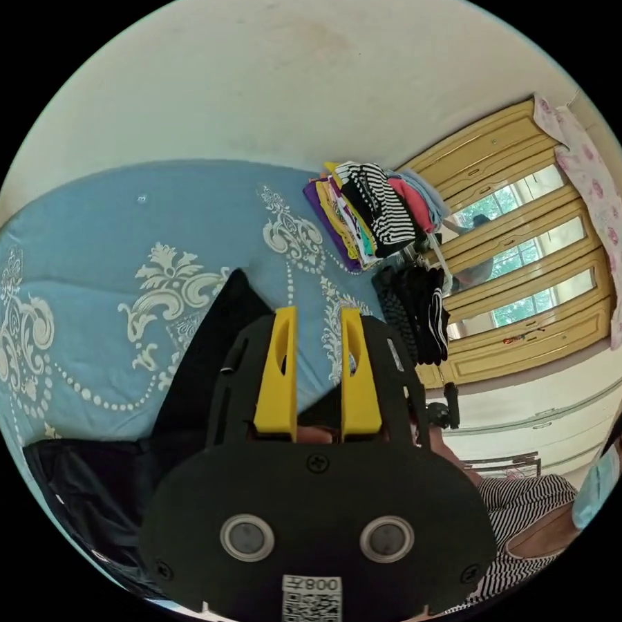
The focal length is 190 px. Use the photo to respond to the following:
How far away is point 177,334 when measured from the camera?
0.263 meters

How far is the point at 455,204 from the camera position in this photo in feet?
2.801

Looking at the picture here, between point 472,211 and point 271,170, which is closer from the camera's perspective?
point 271,170

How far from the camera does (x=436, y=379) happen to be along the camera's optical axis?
1.386 metres

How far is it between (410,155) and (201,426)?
4.888ft

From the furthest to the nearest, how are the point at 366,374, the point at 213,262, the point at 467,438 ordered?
1. the point at 467,438
2. the point at 213,262
3. the point at 366,374

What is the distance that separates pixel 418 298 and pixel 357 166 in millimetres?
461

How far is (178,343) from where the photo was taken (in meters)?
0.261

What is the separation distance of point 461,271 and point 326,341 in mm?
1147

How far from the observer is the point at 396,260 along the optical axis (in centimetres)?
91.7

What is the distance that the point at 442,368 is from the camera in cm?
132.3

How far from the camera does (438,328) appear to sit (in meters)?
0.584

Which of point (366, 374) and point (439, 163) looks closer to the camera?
point (366, 374)

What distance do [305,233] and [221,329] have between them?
36.8cm

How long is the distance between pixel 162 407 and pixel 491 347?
5.519ft

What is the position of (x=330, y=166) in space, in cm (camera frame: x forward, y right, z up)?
(54.0, 6.1, 47.8)

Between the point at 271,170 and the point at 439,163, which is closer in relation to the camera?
the point at 271,170

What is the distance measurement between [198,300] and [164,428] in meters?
0.211

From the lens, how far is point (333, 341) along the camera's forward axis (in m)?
0.471

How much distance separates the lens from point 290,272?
45.5cm

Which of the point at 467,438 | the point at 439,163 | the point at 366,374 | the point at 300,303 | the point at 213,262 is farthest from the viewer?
the point at 467,438

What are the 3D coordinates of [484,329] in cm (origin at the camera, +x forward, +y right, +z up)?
(101.9, 120.9, -11.9)

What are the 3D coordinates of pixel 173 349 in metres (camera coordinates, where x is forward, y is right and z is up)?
(0.252, -0.212, -0.057)
